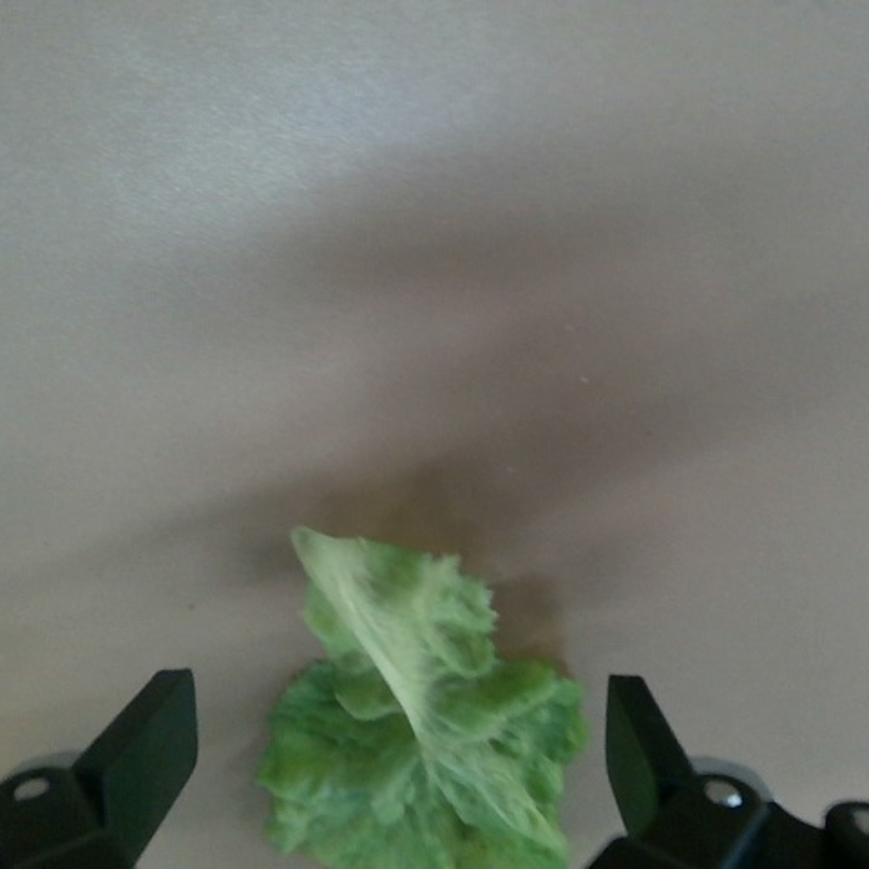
Q1. How far are the pincers' tips from the lettuce, in centimetres? Tell me briefly.
A1. I estimate 8.7 centimeters.

